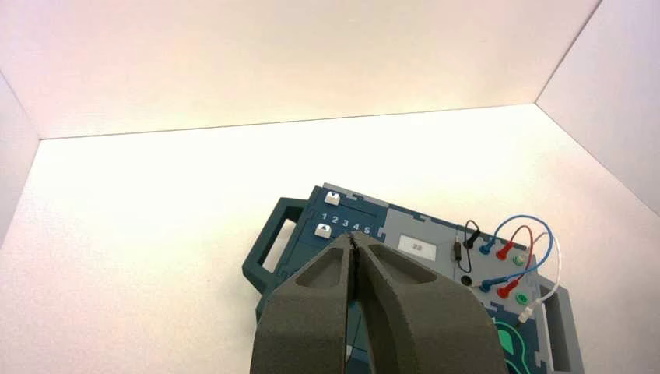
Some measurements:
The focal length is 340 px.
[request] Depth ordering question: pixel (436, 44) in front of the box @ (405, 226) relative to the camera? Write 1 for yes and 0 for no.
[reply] 0
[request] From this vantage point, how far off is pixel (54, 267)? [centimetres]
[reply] Pixel (54, 267) sits about 45.1 cm away.
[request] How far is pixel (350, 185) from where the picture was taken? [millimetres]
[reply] Roughly 619 mm from the viewpoint.
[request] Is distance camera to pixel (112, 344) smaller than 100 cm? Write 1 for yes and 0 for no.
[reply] 1
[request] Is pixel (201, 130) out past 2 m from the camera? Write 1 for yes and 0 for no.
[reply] 0
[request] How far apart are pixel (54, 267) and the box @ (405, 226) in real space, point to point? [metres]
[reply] ~0.482 m
